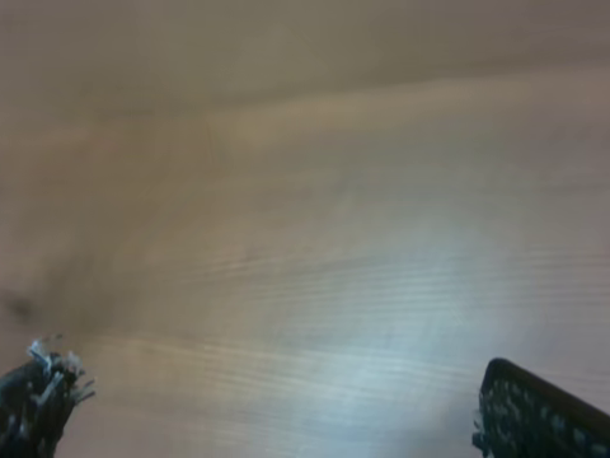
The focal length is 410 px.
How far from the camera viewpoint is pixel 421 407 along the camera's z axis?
1.457ft

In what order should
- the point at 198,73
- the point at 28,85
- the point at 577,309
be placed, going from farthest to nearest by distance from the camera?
the point at 28,85 > the point at 198,73 > the point at 577,309

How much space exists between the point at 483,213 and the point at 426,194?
0.229ft

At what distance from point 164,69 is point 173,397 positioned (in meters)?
0.458

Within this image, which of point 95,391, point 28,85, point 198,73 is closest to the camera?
point 95,391

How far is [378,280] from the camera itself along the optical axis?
503 mm

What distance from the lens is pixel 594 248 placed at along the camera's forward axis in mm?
460

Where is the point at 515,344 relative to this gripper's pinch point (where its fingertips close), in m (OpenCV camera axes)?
(0.226, 0.087, 0.351)

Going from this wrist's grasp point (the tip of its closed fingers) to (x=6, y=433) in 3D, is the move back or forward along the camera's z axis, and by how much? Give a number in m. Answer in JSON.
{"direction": "back", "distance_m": 0.026}

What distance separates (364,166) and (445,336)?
0.238 meters

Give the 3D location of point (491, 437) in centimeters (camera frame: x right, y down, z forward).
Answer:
(4.2, 4.7, 9.4)

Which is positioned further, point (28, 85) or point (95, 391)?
point (28, 85)

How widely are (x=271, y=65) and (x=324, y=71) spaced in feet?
0.250

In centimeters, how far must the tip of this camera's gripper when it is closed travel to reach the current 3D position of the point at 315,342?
41.2

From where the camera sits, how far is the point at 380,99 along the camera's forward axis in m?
0.593

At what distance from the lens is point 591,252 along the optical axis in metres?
0.459

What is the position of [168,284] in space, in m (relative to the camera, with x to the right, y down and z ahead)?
(-0.192, 0.078, 0.570)

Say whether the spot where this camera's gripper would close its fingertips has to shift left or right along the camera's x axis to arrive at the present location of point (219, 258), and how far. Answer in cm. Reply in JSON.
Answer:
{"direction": "left", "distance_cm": 11.3}

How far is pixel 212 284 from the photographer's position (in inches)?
21.80

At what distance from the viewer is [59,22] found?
0.525 metres

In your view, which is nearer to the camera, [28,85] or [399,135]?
[399,135]

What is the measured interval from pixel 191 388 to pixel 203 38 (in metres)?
0.455

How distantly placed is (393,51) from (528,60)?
17.5 cm

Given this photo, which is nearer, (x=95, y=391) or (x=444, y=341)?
(x=444, y=341)

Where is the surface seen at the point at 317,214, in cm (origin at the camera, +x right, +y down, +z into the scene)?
(1.5, -2.0, 55.3)

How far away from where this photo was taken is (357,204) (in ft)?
1.786

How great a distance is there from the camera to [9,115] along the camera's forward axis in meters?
0.731
